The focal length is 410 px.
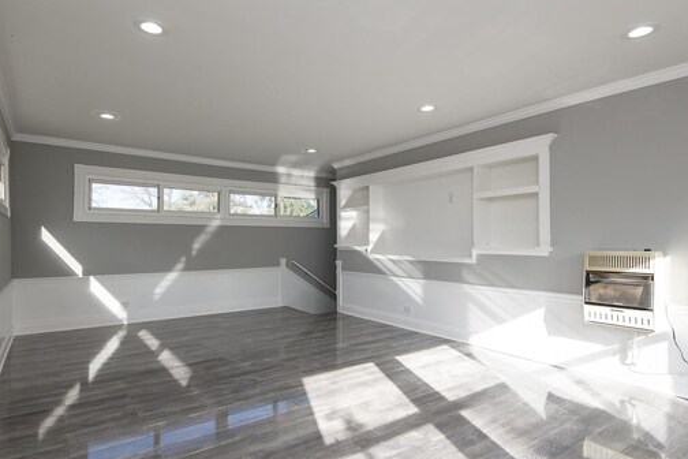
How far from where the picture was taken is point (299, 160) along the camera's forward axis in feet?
22.2

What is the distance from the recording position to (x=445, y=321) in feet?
17.0

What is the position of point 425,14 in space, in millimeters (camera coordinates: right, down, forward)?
(493, -1320, 2567)

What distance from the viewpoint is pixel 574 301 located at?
3.96 metres

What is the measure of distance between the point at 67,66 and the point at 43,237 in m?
3.06

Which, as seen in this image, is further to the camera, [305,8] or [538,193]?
[538,193]

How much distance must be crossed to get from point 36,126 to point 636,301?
21.1 ft

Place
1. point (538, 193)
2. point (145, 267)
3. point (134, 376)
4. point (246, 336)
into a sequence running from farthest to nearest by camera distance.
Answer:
point (145, 267) → point (246, 336) → point (538, 193) → point (134, 376)

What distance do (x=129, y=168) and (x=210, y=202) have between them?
134 centimetres

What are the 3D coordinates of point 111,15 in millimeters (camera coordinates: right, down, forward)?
(-1441, -1318, 2498)

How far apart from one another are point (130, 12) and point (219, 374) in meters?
2.91

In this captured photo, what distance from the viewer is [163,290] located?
614 cm

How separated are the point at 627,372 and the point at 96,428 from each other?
13.7 ft

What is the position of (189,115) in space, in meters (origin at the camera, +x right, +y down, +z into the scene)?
(-1.69, -1.24, 4.41)

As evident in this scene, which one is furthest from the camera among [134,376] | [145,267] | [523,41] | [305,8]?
[145,267]

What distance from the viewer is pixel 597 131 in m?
3.86

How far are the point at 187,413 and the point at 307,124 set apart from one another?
3.27m

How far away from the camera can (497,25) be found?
2.71 meters

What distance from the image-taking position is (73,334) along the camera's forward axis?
509cm

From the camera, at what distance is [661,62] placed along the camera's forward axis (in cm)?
330

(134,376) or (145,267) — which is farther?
(145,267)

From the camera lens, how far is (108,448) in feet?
7.74
